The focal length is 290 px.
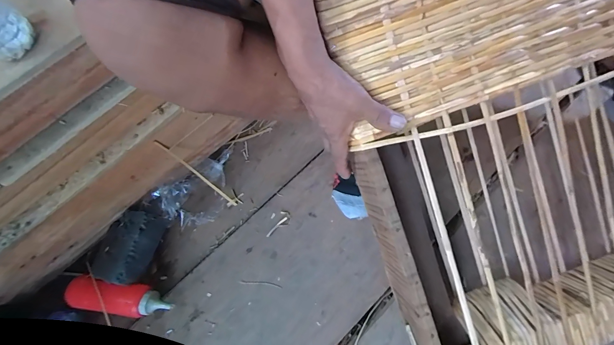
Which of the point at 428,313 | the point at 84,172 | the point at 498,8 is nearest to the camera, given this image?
the point at 498,8

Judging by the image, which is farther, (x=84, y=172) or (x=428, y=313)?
(x=84, y=172)

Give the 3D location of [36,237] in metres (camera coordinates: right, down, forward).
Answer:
(-0.353, 0.085, 0.379)

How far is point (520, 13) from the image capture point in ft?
1.003

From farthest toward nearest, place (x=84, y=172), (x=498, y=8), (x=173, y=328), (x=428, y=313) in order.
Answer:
(x=173, y=328) > (x=84, y=172) > (x=428, y=313) > (x=498, y=8)

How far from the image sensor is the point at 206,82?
26.0cm

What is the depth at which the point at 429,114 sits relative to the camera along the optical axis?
313 millimetres

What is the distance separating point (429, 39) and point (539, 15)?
12.5 centimetres

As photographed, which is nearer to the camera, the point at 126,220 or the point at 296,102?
the point at 296,102

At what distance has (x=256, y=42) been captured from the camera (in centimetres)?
28.5

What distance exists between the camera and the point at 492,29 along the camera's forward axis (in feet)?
1.002

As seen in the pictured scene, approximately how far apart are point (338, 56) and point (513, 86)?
0.634 ft

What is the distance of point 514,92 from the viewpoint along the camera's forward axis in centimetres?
32.0

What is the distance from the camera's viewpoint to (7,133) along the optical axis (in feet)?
1.003

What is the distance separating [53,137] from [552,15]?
568 millimetres

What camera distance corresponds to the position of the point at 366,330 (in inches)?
19.06

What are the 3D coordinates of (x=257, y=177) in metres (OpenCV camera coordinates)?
(-0.099, 0.010, 0.580)

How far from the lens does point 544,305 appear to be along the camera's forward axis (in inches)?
15.14

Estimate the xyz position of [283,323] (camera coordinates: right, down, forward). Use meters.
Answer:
(-0.038, 0.250, 0.481)

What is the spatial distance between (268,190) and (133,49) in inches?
14.80

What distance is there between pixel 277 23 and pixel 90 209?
15.15 inches

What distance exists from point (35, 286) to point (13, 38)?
434mm

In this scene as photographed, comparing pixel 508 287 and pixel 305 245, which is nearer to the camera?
pixel 508 287
